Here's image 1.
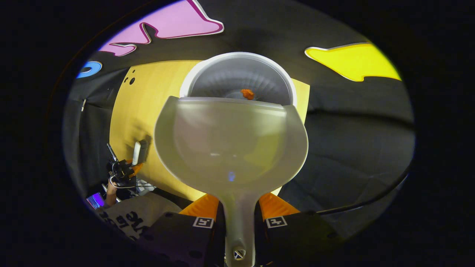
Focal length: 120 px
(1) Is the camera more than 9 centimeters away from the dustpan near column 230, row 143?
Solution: yes
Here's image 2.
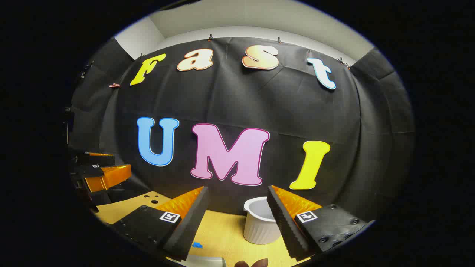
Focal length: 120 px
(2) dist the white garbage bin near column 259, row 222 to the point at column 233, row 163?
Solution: 30.9 centimeters
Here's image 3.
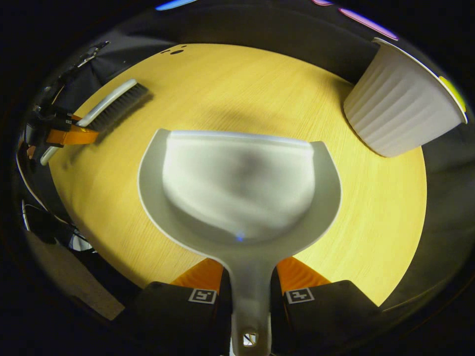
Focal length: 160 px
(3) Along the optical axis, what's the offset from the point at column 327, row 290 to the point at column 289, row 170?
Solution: 11.6 centimeters
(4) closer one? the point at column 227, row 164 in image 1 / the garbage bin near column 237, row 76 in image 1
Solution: the point at column 227, row 164 in image 1
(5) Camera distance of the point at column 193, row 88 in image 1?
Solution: 22.5 centimeters
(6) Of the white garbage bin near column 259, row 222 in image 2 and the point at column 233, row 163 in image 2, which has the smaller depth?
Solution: the white garbage bin near column 259, row 222 in image 2
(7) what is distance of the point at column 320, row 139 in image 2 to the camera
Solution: 46.0 centimeters
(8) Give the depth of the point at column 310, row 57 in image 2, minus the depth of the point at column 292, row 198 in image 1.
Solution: -24.9 centimeters
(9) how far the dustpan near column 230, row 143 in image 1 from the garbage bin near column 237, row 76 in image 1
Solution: 21.8 centimeters
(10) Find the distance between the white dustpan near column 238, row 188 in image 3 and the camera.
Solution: 17.0 centimeters
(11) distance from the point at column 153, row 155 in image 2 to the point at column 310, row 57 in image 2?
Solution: 111.2 centimeters
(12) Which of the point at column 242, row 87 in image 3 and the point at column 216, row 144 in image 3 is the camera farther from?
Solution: the point at column 242, row 87 in image 3
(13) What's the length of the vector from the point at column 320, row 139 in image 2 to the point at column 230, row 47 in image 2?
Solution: 71.2 centimeters
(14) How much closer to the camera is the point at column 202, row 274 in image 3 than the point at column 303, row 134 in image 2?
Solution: 37.4 centimeters
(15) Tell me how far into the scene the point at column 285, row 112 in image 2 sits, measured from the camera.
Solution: 47.3 centimeters
